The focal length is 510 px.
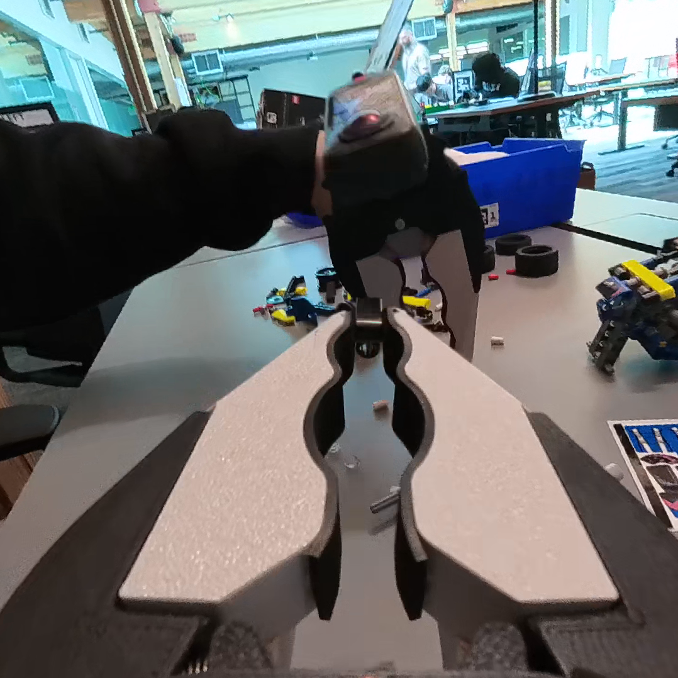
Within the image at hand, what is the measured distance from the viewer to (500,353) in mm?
383

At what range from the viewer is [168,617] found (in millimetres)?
62

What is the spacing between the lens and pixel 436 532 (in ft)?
0.23

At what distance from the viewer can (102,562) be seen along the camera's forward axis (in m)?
0.07

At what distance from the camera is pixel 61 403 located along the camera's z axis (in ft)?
6.45

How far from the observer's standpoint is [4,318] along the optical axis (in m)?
0.35

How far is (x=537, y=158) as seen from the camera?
0.65m

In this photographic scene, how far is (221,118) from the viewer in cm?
35.3

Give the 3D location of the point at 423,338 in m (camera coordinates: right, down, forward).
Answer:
(0.020, 0.000, 0.116)

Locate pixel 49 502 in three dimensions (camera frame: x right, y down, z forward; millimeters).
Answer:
(-172, 99, 312)

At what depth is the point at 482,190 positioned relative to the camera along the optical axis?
2.129 feet

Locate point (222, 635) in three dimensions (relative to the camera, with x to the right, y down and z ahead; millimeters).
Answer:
(-13, 35, 59)
